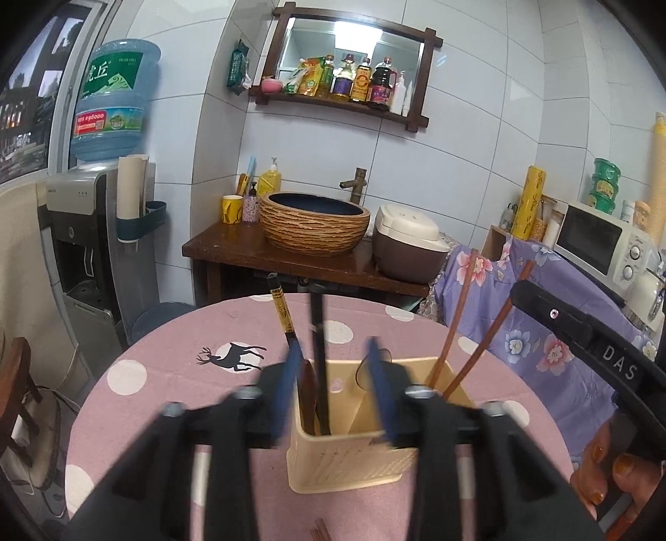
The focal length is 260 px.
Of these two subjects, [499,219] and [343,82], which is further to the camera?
[499,219]

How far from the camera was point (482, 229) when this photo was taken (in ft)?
3.781

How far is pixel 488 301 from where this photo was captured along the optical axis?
0.726 metres

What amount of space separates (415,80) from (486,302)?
95.9cm

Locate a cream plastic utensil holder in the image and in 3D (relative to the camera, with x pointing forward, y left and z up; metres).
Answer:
(354, 454), at (0.154, -0.015, -0.127)

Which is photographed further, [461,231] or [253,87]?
[461,231]

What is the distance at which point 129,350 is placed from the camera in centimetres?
30.4

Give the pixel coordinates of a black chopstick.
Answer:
[316,333]

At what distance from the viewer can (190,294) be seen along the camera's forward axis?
0.843 metres

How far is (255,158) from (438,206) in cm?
86.0

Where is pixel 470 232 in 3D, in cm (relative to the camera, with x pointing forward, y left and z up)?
(116.3, -69.9, 23.9)

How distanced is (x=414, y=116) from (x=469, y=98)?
351 millimetres

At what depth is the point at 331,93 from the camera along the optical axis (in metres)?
0.823

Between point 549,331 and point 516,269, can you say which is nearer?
point 549,331

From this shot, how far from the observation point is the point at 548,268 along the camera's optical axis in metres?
0.724

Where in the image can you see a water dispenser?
[88, 233]

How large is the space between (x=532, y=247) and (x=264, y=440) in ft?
3.796

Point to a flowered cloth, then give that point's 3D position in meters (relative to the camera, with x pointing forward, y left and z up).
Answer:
[520,368], at (0.712, -0.685, -0.325)

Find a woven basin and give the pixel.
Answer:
(314, 221)

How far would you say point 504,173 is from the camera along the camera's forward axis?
1012 millimetres

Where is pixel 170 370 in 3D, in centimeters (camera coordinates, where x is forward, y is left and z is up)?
(30.5, 24.0, -13.5)

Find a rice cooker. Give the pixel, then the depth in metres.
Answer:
[406,244], 0.673 metres

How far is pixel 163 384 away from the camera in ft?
0.914
